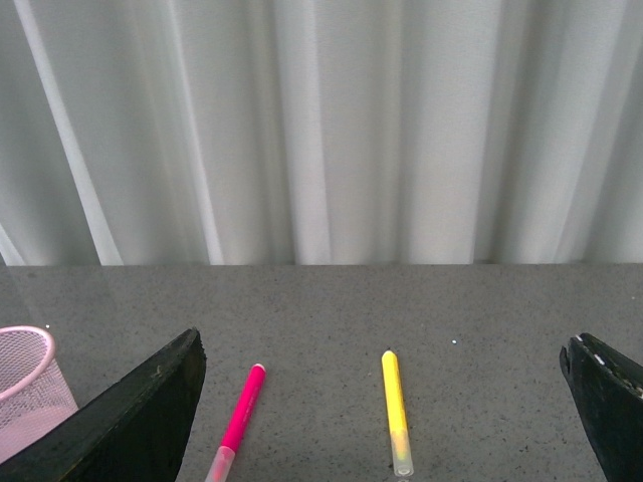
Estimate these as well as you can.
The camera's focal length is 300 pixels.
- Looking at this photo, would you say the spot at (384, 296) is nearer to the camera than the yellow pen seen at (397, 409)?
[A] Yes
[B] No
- [B] No
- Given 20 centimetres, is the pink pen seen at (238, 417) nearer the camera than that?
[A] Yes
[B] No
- [B] No
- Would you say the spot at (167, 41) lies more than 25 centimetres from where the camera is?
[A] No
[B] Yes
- [B] Yes
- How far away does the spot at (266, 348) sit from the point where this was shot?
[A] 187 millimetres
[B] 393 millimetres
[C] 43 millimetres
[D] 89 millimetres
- [B] 393 millimetres
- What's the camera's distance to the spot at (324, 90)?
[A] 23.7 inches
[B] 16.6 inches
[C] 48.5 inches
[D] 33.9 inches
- [B] 16.6 inches
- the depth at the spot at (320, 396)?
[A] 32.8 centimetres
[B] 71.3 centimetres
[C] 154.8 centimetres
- [A] 32.8 centimetres
